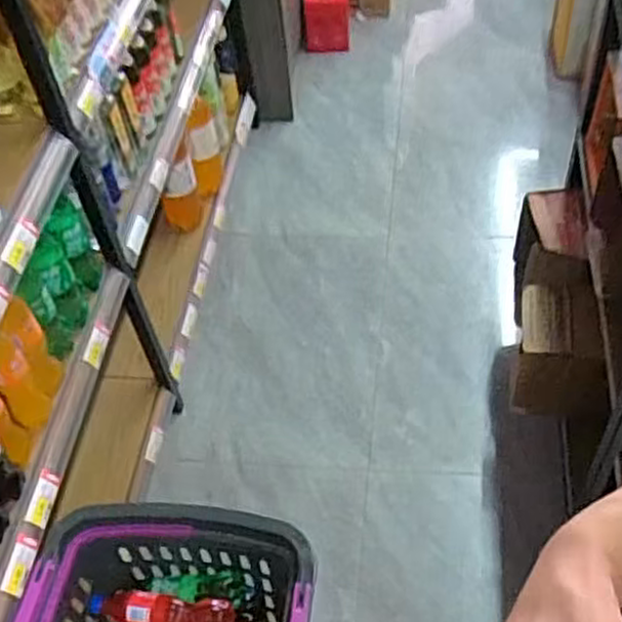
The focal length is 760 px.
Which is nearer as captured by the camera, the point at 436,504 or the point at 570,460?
the point at 570,460

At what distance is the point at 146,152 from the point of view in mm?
1754

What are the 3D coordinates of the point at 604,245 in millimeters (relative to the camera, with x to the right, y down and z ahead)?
(538, -112, 1419)

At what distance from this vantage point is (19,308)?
1.197 metres

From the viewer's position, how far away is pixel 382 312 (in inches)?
87.31

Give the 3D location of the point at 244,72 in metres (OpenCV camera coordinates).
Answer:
(-0.212, -0.742, 2.580)

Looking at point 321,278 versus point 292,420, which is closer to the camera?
point 292,420

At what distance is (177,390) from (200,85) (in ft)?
2.768

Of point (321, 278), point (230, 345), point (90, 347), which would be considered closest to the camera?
point (90, 347)

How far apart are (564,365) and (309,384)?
671mm

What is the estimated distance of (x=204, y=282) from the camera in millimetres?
2157

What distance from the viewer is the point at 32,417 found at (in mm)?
1262

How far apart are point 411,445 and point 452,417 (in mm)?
149

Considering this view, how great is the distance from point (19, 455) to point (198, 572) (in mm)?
355

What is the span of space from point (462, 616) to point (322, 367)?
0.768 meters

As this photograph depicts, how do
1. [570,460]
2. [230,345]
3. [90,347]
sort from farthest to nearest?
[230,345] → [570,460] → [90,347]

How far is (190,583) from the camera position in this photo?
127.1cm

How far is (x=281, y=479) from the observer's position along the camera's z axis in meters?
1.778

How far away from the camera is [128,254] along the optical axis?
5.258 feet

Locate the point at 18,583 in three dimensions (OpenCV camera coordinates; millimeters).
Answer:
(-448, 420, 1117)

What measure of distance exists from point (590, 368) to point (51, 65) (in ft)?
3.931

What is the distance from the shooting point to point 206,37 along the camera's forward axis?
2.215 meters
